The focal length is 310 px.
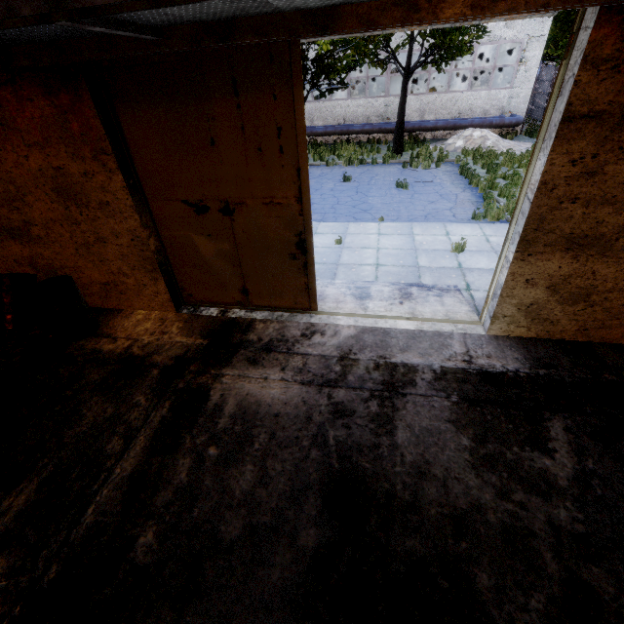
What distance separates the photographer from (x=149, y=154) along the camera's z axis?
15.3 ft

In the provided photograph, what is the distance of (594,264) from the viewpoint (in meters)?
4.09

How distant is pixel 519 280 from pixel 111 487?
226 inches

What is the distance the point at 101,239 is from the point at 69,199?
0.72 metres

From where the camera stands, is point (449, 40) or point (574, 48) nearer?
point (574, 48)

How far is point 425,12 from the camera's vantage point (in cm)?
275

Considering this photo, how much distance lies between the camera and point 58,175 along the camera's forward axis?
4805mm

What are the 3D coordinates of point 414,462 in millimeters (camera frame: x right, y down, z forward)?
(1137, 1665, 3449)

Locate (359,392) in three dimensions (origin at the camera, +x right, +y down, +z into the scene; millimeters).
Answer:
(647, 1101, 4270)

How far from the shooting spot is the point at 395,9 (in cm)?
277

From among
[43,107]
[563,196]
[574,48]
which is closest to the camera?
[574,48]

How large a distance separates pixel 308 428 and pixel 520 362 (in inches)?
126

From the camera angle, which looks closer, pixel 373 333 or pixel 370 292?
pixel 373 333

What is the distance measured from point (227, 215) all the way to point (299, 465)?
12.4 ft

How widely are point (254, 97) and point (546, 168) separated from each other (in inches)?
142

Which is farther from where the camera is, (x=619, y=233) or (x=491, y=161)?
(x=491, y=161)

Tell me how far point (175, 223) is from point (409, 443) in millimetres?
4866

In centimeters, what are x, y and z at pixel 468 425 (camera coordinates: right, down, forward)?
(189, 137, 377)

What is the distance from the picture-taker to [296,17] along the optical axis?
2.93m

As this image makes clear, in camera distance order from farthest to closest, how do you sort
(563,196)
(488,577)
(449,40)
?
(449,40), (563,196), (488,577)

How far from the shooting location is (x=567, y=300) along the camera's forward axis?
4.45 meters

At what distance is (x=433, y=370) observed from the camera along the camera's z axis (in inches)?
177

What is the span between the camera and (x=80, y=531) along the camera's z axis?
3107 mm
